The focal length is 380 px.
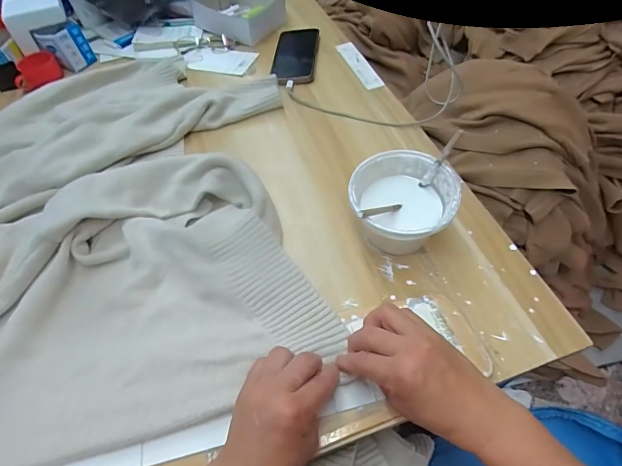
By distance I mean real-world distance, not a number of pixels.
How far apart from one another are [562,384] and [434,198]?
3.062ft

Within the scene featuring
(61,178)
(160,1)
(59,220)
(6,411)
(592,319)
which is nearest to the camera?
(6,411)

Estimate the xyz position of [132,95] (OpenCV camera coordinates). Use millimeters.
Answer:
(-285, -219, 609)

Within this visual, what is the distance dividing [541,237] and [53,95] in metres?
1.01

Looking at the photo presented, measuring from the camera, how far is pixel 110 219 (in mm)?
463

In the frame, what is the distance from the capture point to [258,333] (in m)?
0.39

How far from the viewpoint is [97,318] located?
1.390 ft

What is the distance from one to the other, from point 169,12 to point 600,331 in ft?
4.43

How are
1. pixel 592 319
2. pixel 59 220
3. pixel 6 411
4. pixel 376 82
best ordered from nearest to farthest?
1. pixel 6 411
2. pixel 59 220
3. pixel 376 82
4. pixel 592 319

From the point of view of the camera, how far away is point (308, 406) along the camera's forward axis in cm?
29.7

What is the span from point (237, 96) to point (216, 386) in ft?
1.45

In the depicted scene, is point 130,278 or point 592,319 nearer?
point 130,278

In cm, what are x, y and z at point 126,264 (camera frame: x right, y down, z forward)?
(-22.0, 3.8, 45.5)

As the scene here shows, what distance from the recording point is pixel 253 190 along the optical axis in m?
0.45

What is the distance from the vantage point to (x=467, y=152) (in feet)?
2.86

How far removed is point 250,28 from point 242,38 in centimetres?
2.9

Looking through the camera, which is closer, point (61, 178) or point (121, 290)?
point (121, 290)

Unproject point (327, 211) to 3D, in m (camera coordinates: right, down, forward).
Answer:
(0.021, -0.028, 0.497)

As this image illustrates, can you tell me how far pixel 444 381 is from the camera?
290 millimetres

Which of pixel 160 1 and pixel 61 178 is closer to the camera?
pixel 61 178

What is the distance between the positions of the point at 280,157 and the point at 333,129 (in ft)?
0.31

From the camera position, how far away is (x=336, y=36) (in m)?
0.75

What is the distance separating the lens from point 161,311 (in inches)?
16.78
